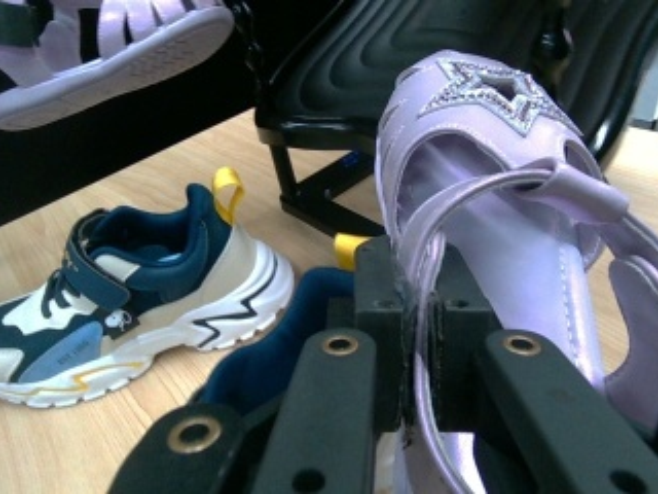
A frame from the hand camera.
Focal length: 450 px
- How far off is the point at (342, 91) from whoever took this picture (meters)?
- 0.348 meters.
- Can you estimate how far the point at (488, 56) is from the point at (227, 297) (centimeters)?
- 24.0 centimeters.
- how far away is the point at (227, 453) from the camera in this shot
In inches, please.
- 2.1 inches.
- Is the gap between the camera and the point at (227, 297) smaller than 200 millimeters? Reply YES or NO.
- NO.
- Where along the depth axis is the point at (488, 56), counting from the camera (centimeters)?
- 29.2 centimeters.
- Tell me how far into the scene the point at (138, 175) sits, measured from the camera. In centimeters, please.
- 56.8 centimeters.
